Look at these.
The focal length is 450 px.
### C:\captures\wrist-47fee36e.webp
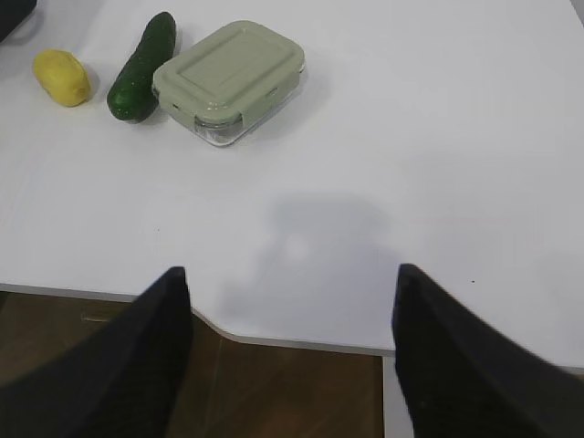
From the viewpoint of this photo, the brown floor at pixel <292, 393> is 1.068 metres away.
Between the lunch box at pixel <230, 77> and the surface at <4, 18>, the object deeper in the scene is the surface at <4, 18>.
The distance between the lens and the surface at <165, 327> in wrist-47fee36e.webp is 0.097 metres.
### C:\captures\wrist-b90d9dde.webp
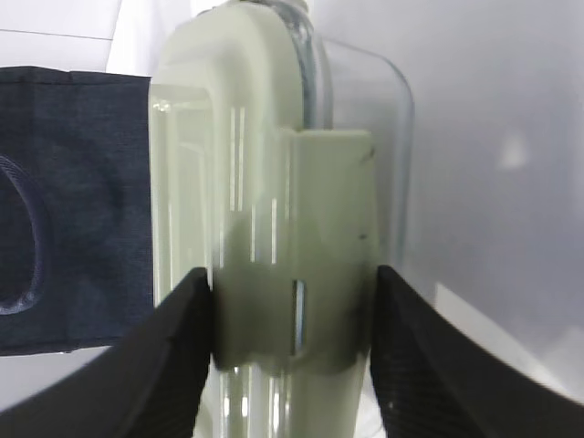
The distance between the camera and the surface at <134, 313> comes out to 0.395 metres.
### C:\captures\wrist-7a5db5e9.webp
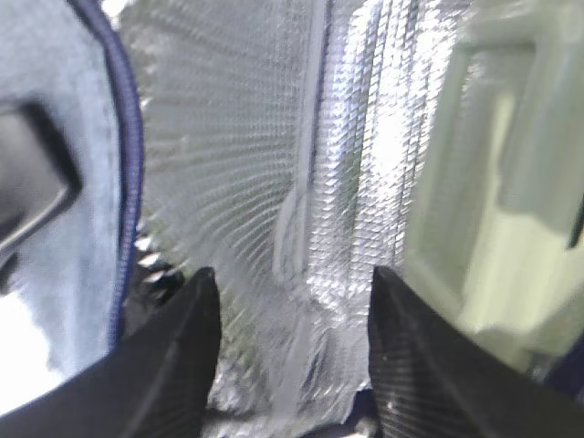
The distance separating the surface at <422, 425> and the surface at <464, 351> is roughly 0.014 metres.
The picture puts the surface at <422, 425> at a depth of 0.075 metres.
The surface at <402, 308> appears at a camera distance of 0.093 metres.
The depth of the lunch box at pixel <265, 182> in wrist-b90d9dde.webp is 0.096 metres.
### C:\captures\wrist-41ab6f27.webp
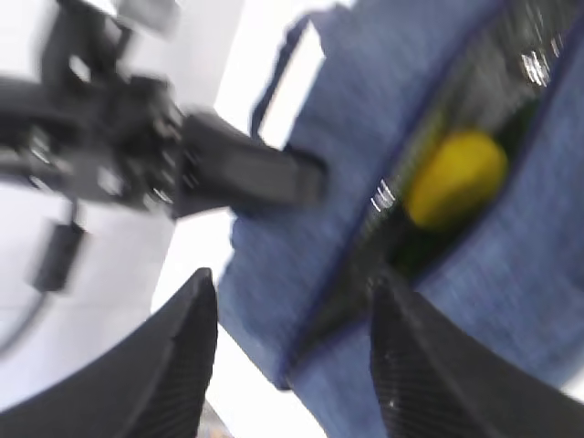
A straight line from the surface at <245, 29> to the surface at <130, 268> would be 0.308 metres long.
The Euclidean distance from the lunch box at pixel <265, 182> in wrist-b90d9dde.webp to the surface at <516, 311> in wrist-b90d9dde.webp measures 0.068 metres.
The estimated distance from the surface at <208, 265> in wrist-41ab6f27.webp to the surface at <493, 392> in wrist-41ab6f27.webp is 0.395 metres.
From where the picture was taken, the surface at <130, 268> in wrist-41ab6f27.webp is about 0.534 metres away.
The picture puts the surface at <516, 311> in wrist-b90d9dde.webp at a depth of 0.108 metres.
